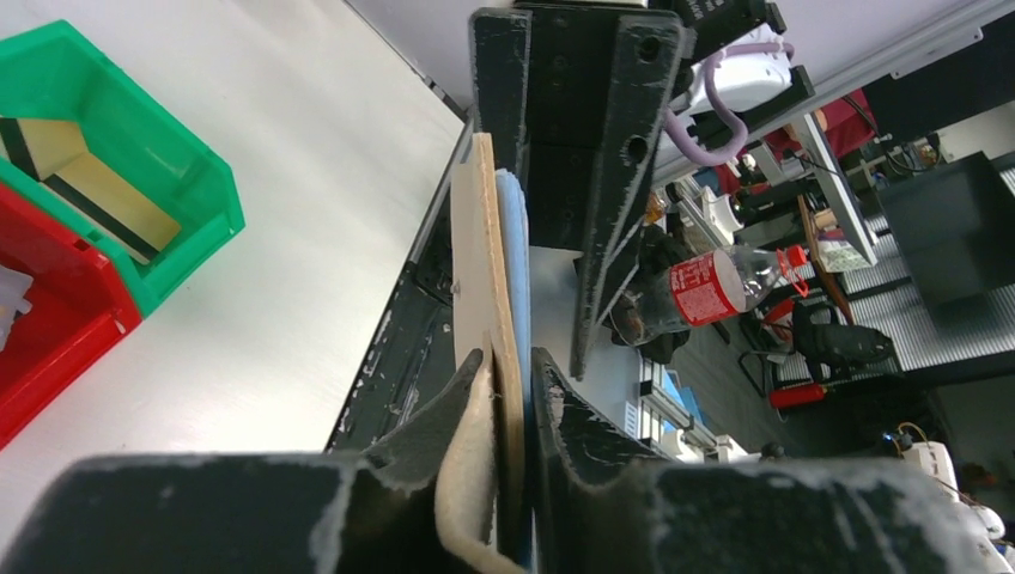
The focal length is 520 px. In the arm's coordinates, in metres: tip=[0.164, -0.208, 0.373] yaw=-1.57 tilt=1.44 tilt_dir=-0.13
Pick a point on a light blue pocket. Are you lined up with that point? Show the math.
Light blue pocket: at (512, 238)
Where the gripper would land if lowered vertically: (162, 487)
Gap right in the image: about -0.025 m, after correcting for the viewing angle (in raw pixels, the point is right of the landing spot)
Gap up in the image: about 0.015 m
Image right, in the arm's axes = (cos(yaw), sin(yaw)) = (cos(-1.57), sin(-1.57)) = (0.001, -1.000)
Image up, in the arm's axes = (-sin(yaw), cos(yaw)) = (1.000, 0.001)
Move = gap right * image right + gap up * image up = -0.025 * (0.001, -1.000) + 0.015 * (1.000, 0.001) = (0.015, 0.025) m
Goal = tip + move = (0.164, -0.208) + (0.015, 0.025) = (0.179, -0.183) m
Distance to move = sqrt(0.015^2 + 0.025^2) = 0.029 m
Lined up (within 0.02 m)? 0.029 >= 0.02, so no
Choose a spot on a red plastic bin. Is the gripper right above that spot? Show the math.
Red plastic bin: at (54, 328)
Where the gripper would land if lowered vertically: (162, 487)
Gap right in the image: about -0.097 m
Gap up in the image: about 0.095 m
Image right, in the arm's axes = (cos(yaw), sin(yaw)) = (cos(-1.57), sin(-1.57)) = (0.001, -1.000)
Image up, in the arm's axes = (-sin(yaw), cos(yaw)) = (1.000, 0.001)
Move = gap right * image right + gap up * image up = -0.097 * (0.001, -1.000) + 0.095 * (1.000, 0.001) = (0.095, 0.097) m
Goal = tip + move = (0.164, -0.208) + (0.095, 0.097) = (0.259, -0.111) m
Distance to move = sqrt(0.095^2 + 0.097^2) = 0.136 m
Lined up (within 0.02 m)? 0.136 >= 0.02, so no
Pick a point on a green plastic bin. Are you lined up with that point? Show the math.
Green plastic bin: at (180, 151)
Where the gripper would land if lowered vertically: (162, 487)
Gap right in the image: about -0.073 m, after correcting for the viewing angle (in raw pixels, the point is right of the landing spot)
Gap up in the image: about 0.239 m
Image right, in the arm's axes = (cos(yaw), sin(yaw)) = (cos(-1.57), sin(-1.57)) = (0.001, -1.000)
Image up, in the arm's axes = (-sin(yaw), cos(yaw)) = (1.000, 0.001)
Move = gap right * image right + gap up * image up = -0.073 * (0.001, -1.000) + 0.239 * (1.000, 0.001) = (0.239, 0.073) m
Goal = tip + move = (0.164, -0.208) + (0.239, 0.073) = (0.403, -0.135) m
Distance to move = sqrt(0.239^2 + 0.073^2) = 0.250 m
Lined up (within 0.02 m)? 0.250 >= 0.02, so no
